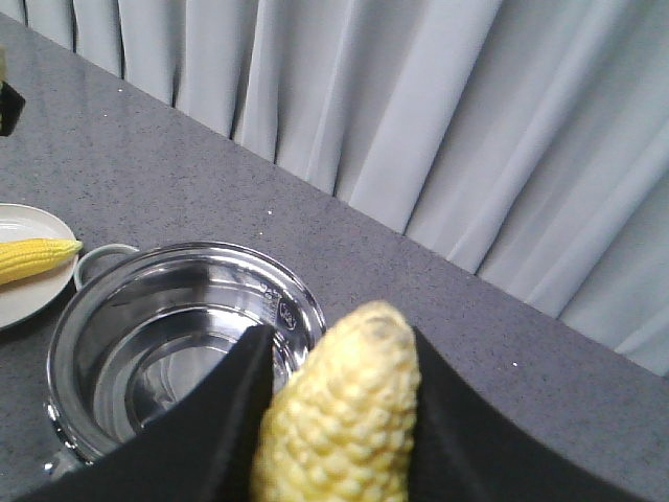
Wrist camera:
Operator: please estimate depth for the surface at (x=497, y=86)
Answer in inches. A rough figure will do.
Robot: 25
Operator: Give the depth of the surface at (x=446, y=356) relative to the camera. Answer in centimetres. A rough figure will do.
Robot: 65
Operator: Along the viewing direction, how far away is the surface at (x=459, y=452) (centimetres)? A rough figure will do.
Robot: 7
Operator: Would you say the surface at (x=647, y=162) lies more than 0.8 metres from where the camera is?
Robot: no
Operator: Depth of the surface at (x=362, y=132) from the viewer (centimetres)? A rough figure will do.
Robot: 75
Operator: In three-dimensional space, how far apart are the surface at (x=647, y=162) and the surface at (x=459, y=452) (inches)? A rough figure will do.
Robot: 23
